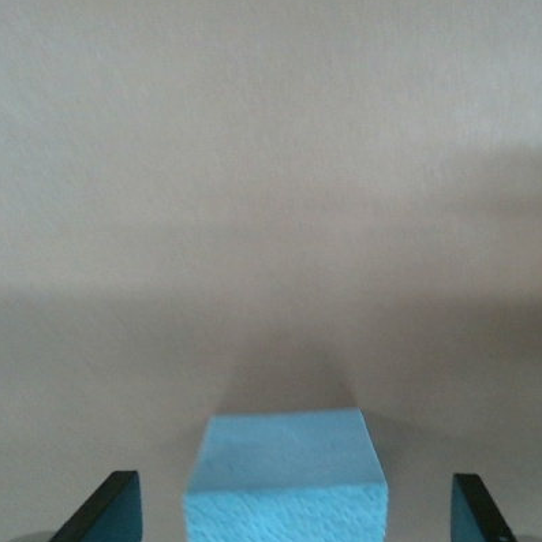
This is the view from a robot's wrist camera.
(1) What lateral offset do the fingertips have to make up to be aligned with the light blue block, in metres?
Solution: 0.002m left
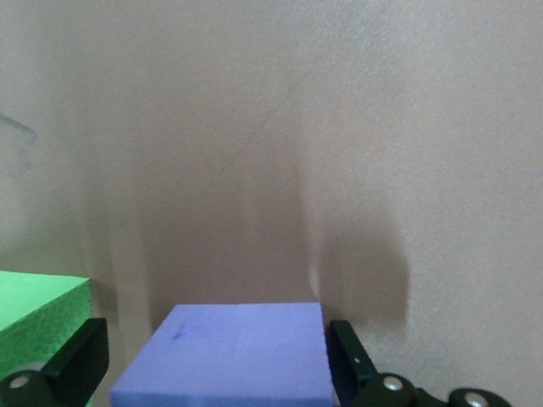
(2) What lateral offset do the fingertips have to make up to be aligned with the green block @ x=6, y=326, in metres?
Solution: 0.064m left
